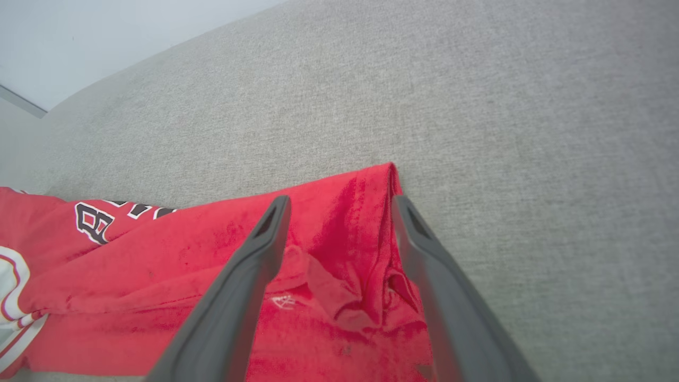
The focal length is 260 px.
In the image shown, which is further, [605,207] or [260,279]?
[605,207]

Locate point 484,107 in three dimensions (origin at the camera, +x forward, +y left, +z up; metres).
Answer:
(0.163, -0.093, 0.051)

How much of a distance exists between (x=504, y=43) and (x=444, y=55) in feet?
0.134

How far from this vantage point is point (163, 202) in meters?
0.217

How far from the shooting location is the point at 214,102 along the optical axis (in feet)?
0.856

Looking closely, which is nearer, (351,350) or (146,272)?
(351,350)

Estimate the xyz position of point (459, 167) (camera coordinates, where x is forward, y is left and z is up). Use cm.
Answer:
(15.2, -7.1, 1.2)

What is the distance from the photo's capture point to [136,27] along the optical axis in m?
0.555

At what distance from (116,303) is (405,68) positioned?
27.5cm

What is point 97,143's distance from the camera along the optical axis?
1.022 feet

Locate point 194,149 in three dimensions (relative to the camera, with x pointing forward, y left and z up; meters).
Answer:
(0.234, 0.131, 0.034)

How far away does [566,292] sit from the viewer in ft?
0.375

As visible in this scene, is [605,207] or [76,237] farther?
[76,237]

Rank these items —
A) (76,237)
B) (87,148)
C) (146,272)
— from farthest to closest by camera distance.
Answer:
(87,148)
(76,237)
(146,272)

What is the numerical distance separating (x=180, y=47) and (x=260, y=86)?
269 millimetres

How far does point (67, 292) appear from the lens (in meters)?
0.200

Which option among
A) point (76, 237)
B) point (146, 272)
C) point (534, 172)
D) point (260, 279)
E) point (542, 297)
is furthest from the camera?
point (76, 237)

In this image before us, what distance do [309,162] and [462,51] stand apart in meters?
0.139

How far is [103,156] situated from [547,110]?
16.59 inches

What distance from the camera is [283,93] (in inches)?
9.06

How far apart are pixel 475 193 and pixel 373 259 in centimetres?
6.8

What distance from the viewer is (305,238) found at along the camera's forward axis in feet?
0.465

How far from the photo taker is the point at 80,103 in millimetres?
442
